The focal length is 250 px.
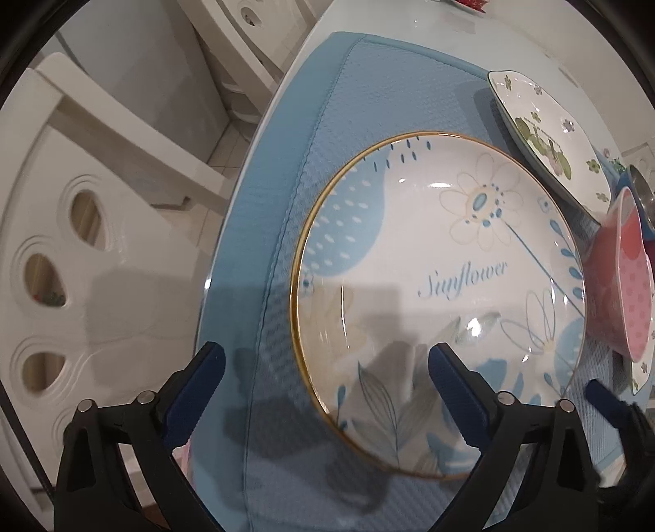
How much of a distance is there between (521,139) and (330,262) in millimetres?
153

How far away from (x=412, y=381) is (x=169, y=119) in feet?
2.79

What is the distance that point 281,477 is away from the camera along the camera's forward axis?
0.336 feet

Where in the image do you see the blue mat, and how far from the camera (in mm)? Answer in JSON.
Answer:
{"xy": [368, 102], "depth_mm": 152}

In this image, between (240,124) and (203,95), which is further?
(240,124)

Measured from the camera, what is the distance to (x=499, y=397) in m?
0.06

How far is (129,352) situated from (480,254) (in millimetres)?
269

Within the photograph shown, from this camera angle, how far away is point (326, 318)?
0.359ft

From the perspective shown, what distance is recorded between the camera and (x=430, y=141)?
0.376 feet

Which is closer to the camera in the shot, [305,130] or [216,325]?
[216,325]

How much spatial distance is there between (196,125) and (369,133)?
0.84m

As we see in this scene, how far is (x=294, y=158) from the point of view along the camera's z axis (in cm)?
14.1

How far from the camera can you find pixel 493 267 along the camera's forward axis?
11.7 centimetres

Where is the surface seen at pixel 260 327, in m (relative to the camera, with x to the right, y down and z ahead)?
(-0.032, 0.028, 0.121)

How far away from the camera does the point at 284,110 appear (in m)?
0.15

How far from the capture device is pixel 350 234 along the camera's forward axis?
11.5 cm

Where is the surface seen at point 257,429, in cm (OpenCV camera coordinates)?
(-3.5, 8.2, 10.9)
